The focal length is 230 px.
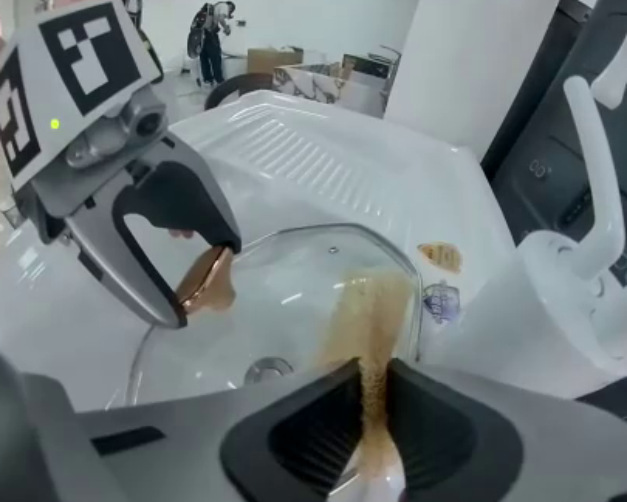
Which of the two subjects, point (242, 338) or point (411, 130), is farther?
point (411, 130)

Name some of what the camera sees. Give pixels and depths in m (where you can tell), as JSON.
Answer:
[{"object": "small tan scrap", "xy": [440, 257], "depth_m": 0.198}, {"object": "white tap", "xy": [623, 59]}, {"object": "glass pot lid", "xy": [294, 284]}]

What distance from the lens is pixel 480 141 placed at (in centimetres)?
37.7

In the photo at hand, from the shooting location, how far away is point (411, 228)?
0.232 metres

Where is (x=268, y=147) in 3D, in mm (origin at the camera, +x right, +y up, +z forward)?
(-78, 167, 372)

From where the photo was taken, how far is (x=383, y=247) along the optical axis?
0.218 meters

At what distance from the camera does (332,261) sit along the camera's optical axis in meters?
0.333

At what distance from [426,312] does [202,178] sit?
0.208 meters

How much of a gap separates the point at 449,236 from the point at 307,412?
0.727 feet

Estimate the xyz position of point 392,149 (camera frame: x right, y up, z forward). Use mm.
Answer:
(139, 189, 387)

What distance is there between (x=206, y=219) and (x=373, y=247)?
0.526 ft

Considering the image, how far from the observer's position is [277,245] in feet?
1.129

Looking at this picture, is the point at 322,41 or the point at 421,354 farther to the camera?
the point at 322,41

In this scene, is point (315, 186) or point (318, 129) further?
point (318, 129)

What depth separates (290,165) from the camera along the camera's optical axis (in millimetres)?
357

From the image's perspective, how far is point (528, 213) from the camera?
0.933ft

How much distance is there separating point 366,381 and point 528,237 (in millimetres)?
89

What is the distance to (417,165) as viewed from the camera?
1.172ft
